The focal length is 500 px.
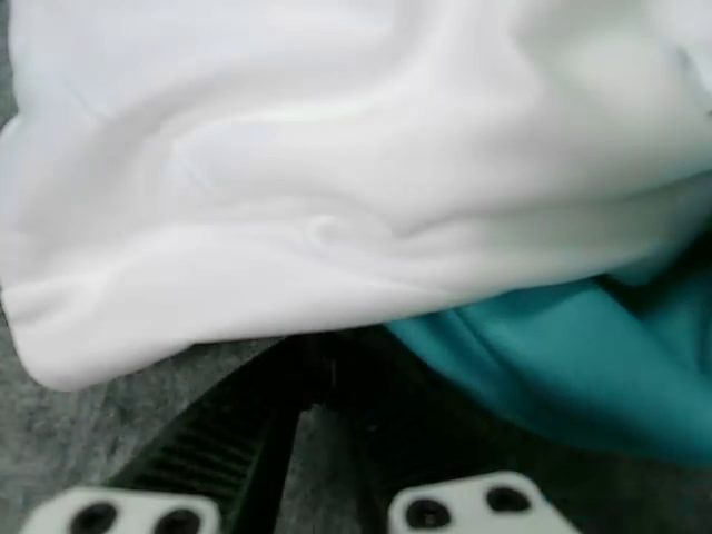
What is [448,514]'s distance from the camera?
0.071m

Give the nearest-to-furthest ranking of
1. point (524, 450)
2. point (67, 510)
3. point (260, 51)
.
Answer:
point (67, 510)
point (260, 51)
point (524, 450)

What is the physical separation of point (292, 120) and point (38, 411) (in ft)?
0.356

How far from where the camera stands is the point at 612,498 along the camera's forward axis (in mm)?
126

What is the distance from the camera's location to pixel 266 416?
97 millimetres

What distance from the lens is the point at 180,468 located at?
0.082m

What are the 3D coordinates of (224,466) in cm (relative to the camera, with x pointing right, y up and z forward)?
(-2.0, -3.4, 8.4)

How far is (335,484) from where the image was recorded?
0.131 meters

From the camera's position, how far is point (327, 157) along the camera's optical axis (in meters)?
0.090

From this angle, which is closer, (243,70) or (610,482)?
(243,70)

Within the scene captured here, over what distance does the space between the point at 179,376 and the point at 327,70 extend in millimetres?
91

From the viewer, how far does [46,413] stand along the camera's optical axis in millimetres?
138

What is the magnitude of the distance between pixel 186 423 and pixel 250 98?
0.062 meters

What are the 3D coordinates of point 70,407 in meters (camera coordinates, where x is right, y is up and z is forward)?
(-0.074, -0.040, 0.139)

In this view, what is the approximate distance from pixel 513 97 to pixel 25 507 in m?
0.152

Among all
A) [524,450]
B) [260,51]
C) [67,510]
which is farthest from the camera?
[524,450]

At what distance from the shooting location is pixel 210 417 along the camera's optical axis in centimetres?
9.5

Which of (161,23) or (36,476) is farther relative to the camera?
(36,476)

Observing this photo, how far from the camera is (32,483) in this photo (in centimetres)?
13.4

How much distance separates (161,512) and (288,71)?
0.076 metres

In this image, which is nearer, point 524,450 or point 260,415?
point 260,415

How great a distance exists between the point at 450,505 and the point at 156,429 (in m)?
0.093

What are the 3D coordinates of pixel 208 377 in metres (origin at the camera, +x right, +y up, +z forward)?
(-0.037, -0.032, 0.138)
